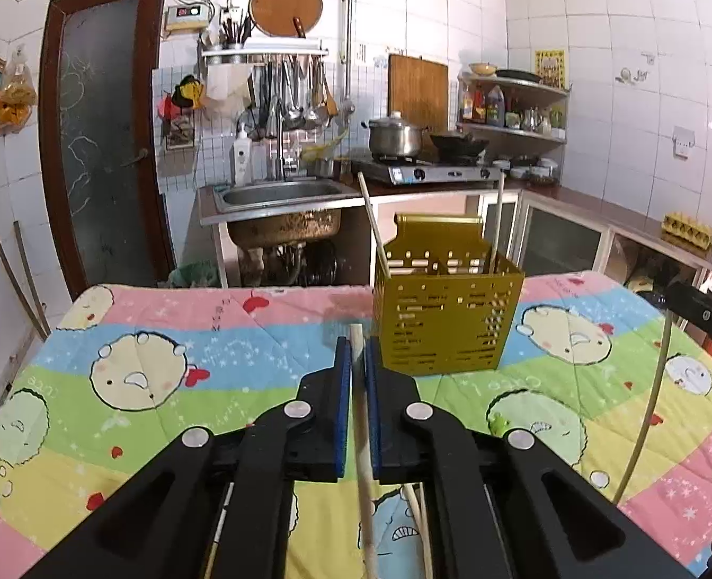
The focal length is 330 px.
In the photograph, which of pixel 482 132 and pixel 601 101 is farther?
pixel 482 132

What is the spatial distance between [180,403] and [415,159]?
4.660 feet

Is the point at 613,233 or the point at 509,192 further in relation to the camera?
the point at 509,192

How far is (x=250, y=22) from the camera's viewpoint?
1073mm

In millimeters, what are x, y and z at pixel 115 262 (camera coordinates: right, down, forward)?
(-1219, -112, 1328)

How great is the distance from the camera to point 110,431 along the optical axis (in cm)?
24.3

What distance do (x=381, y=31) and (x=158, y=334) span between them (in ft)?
5.955

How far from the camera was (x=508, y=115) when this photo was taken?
66.86 inches

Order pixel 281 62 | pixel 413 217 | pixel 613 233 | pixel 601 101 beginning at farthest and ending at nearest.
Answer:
pixel 601 101 > pixel 281 62 > pixel 613 233 > pixel 413 217

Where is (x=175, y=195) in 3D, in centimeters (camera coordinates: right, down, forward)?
(-85.7, -42.8, 133.2)

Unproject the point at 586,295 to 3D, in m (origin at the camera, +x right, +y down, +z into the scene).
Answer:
(0.423, 0.019, 0.494)

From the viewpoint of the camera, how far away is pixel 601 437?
0.251m

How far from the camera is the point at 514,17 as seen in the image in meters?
1.574

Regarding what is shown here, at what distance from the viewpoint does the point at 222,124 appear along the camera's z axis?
1285 mm

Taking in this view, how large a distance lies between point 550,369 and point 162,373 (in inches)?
18.72

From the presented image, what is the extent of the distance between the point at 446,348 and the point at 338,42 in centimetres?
163.7

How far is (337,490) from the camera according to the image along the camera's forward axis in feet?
0.780

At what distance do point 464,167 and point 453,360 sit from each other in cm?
130.8

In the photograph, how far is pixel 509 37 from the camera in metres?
1.701

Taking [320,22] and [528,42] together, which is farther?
[528,42]

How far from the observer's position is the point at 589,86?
53.36 inches

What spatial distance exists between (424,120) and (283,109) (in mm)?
870

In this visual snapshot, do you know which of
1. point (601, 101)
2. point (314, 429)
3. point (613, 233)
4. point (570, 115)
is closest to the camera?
point (314, 429)
